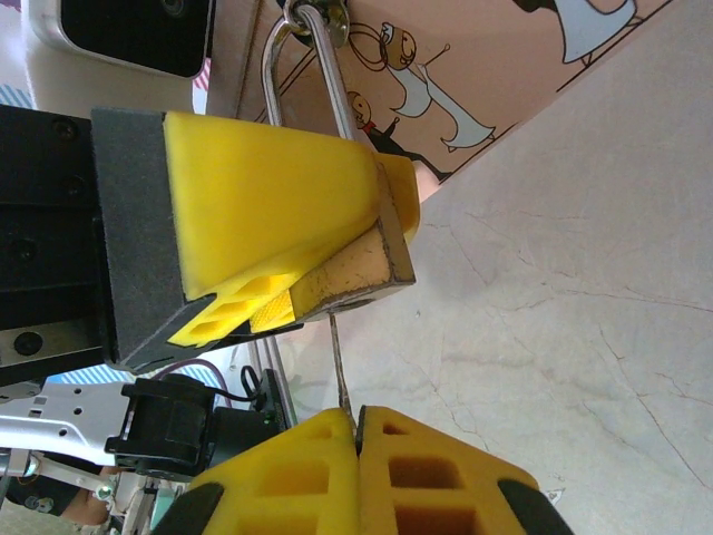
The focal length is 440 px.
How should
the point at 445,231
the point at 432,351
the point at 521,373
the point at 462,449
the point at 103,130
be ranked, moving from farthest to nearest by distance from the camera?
the point at 445,231
the point at 432,351
the point at 521,373
the point at 103,130
the point at 462,449

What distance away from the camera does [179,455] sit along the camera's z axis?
1.248 ft

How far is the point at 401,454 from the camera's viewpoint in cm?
7.2

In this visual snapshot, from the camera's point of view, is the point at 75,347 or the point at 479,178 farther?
the point at 479,178

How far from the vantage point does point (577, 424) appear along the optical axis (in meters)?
0.168

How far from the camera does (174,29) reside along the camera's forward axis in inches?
5.18

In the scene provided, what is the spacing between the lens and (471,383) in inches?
8.89

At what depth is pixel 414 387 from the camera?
269 mm

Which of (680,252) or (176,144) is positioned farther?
(680,252)

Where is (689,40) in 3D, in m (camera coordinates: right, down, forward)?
(0.132, -0.089, 0.170)

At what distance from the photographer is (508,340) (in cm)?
21.1

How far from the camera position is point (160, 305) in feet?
0.275

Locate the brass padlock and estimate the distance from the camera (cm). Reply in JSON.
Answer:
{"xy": [354, 271], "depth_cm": 8.3}

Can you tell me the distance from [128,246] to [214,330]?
0.027 metres

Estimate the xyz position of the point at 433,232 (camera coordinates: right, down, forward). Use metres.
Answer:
(0.056, -0.025, 0.297)

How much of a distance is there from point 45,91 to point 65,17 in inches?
0.89

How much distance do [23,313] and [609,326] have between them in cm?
19.1

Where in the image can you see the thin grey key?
(338, 362)
